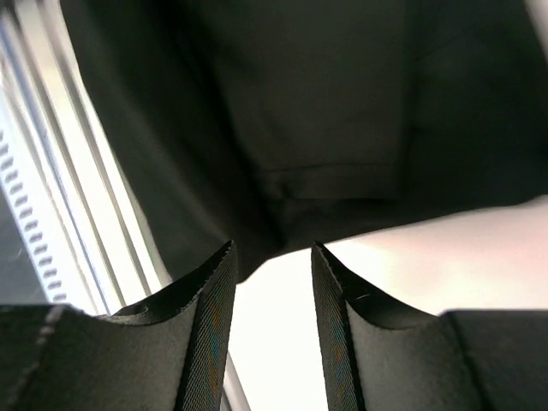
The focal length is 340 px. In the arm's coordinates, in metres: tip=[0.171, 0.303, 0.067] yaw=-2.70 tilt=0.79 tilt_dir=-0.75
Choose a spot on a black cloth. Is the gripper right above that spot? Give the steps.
Black cloth: pixel (272, 126)
Spot straight below the gripper: (310, 220)
Error right in the image ~ -0.022 m
Error up in the image ~ 0.055 m
Image right, in the arm's axes = (cos(yaw), sin(yaw)) = (cos(-2.70), sin(-2.70)) = (-0.904, -0.427)
Image up, in the arm's axes = (-sin(yaw), cos(yaw)) = (0.427, -0.904)
Move = error right * image right + error up * image up = -0.022 * (-0.904, -0.427) + 0.055 * (0.427, -0.904) = (0.043, -0.040) m
Goal = tip + move = (0.171, 0.303) + (0.043, -0.040) = (0.214, 0.263) m
Distance to move = sqrt(0.043**2 + (-0.040)**2) = 0.059 m
Lined up (within 0.02 m)? 0.059 >= 0.02, so no
